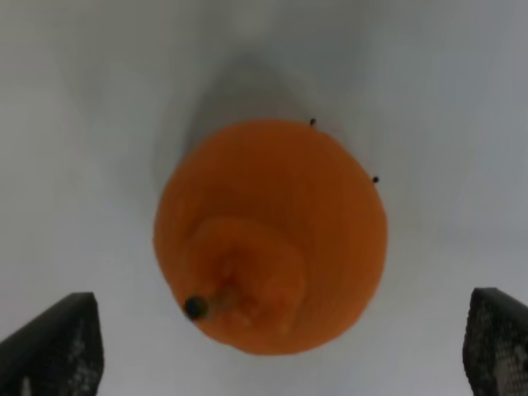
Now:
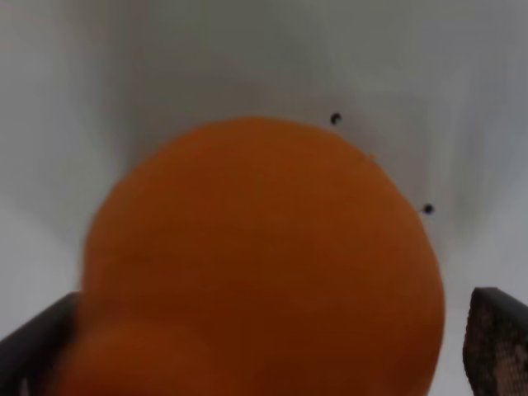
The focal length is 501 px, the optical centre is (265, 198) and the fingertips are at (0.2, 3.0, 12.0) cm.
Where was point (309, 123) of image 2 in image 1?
[296, 120]
